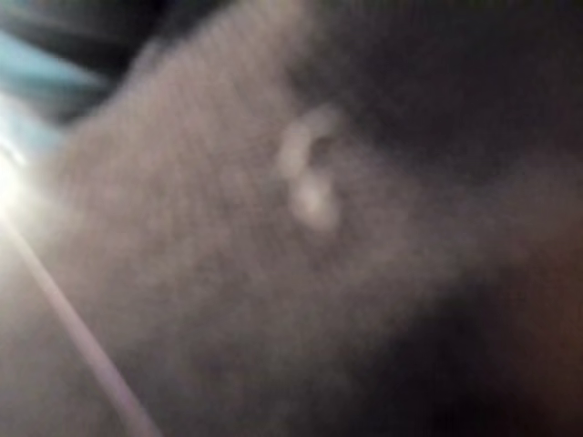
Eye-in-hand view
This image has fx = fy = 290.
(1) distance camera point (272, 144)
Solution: Close to 6.9 cm.
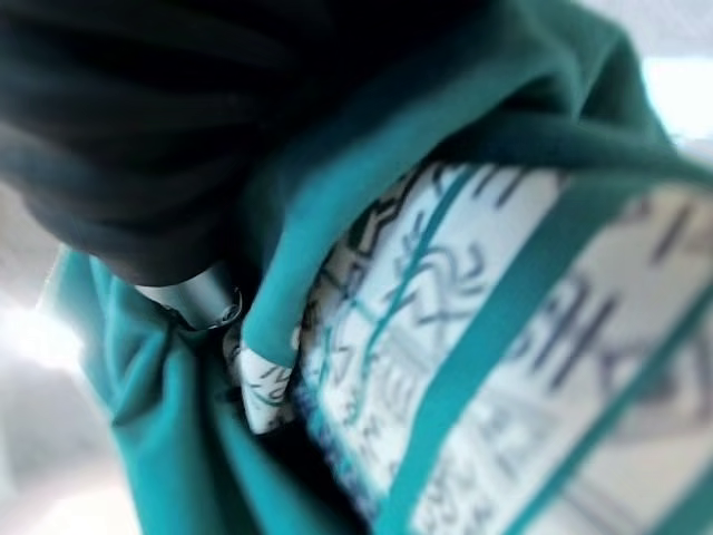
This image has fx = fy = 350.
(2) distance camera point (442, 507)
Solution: Close to 5.4 cm.
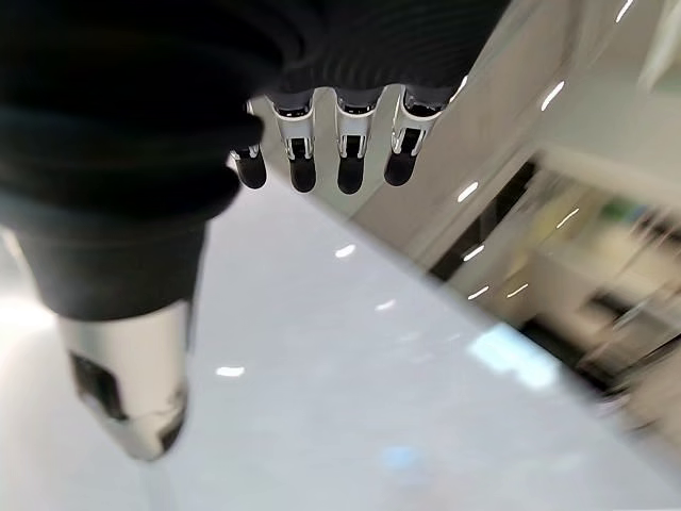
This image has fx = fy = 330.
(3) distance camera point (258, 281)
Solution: Close to 65.6 cm.
